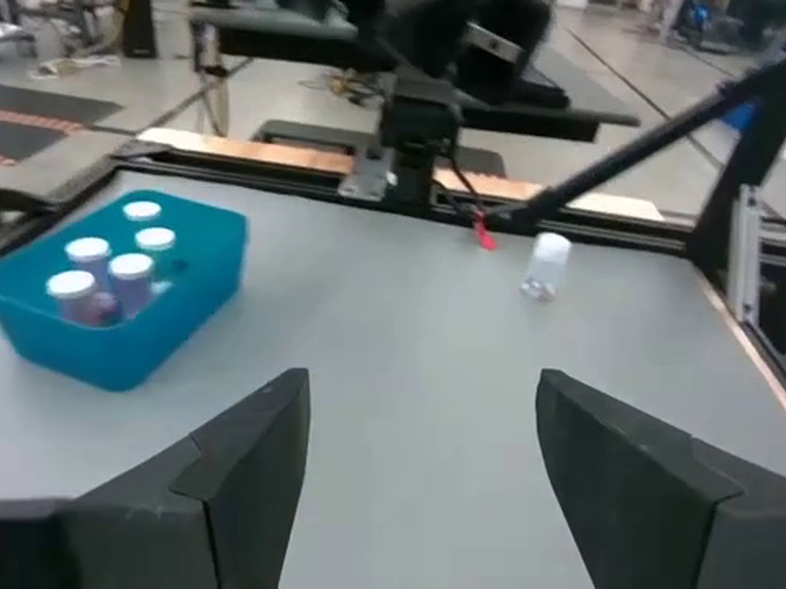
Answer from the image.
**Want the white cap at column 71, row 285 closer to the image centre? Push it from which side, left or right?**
left

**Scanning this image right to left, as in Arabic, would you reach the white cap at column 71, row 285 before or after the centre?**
after

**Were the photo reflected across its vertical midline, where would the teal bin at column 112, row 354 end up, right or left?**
right

